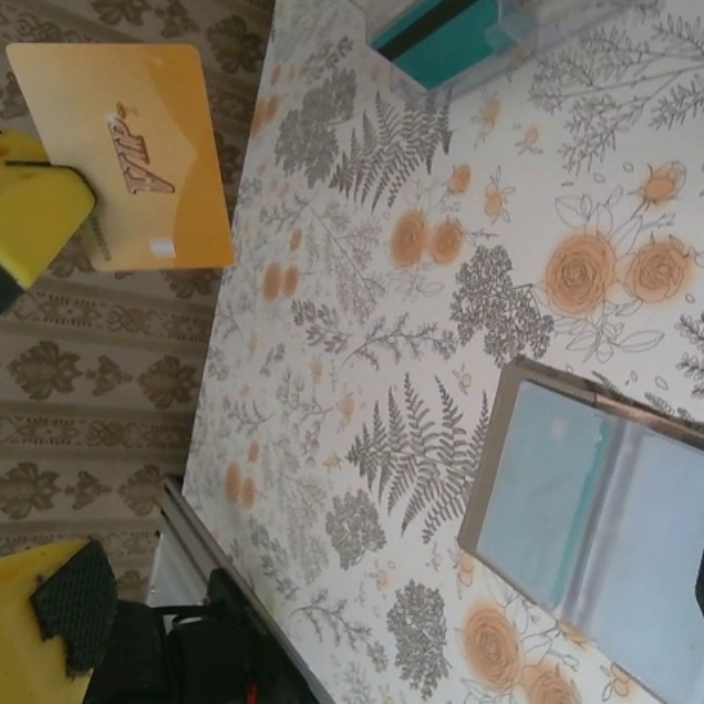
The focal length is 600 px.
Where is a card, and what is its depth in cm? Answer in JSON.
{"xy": [118, 110], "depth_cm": 18.7}
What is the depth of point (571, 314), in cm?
29.2
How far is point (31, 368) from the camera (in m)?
0.657
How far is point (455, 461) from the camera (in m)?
0.343
